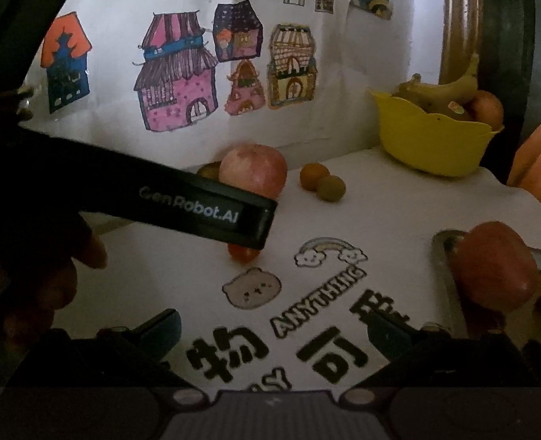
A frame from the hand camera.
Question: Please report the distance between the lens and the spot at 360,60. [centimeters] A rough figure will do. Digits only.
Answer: 39

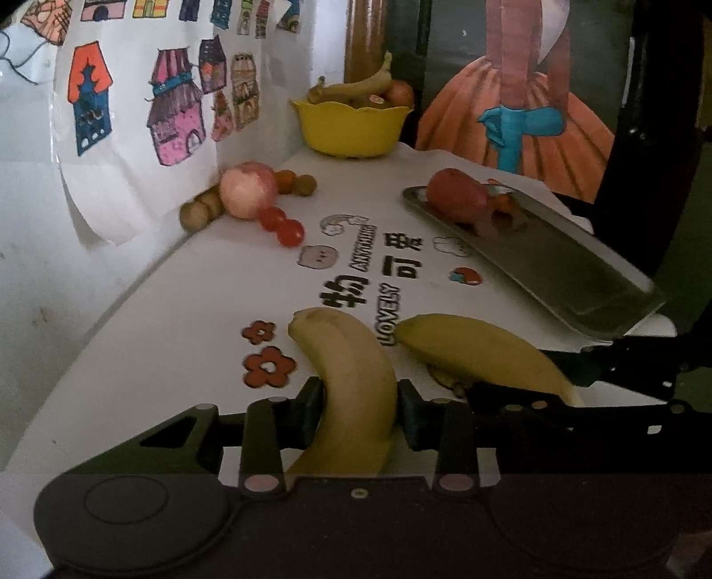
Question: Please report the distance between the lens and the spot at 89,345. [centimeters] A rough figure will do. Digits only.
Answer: 18

